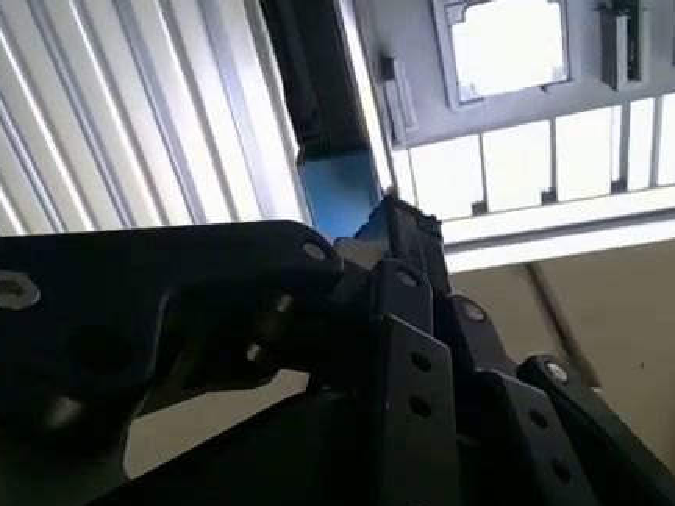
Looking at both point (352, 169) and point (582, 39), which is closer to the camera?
point (352, 169)

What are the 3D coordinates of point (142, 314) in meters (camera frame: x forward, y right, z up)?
(0.082, -0.025, -0.008)

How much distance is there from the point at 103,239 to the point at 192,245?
0.01 metres

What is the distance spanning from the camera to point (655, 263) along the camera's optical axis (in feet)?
3.59

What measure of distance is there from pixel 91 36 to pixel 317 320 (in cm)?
25.6

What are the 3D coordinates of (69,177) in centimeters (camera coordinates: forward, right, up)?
(34.9, -14.7, 4.1)

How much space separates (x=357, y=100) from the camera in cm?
16.3

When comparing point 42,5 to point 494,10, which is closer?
point 494,10

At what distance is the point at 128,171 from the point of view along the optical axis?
0.34 m

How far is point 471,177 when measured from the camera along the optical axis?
0.34 m

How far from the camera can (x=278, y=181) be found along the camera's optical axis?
34.4 cm

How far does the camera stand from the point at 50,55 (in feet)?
1.03

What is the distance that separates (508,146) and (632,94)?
0.07m

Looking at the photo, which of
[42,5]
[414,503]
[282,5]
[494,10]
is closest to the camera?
[414,503]

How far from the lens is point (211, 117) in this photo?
327 mm

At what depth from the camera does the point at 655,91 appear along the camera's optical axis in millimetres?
299

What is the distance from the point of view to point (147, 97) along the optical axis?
1.059 feet

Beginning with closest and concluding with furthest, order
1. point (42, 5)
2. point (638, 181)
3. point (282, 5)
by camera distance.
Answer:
1. point (282, 5)
2. point (42, 5)
3. point (638, 181)

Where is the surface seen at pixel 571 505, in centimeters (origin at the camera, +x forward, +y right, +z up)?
(7.6, 3.0, -3.2)

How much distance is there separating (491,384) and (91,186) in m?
0.30

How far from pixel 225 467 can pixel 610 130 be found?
0.31 metres

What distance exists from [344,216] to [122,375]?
0.11 meters

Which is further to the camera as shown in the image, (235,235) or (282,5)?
(282,5)
